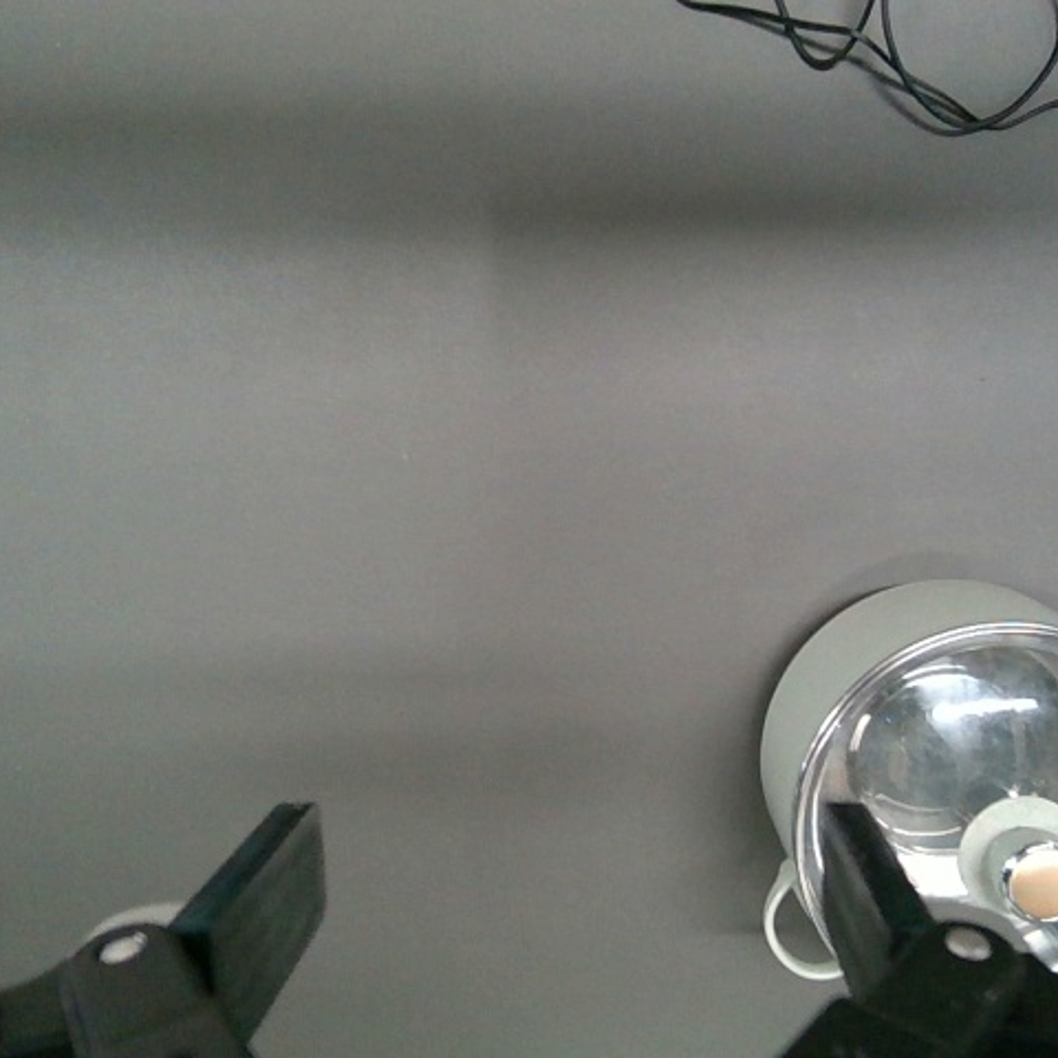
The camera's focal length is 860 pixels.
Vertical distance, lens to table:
597 mm.
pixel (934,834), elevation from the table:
50 mm.
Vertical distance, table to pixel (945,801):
48 mm.
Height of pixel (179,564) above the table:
0 mm.
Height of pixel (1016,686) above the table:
52 mm.
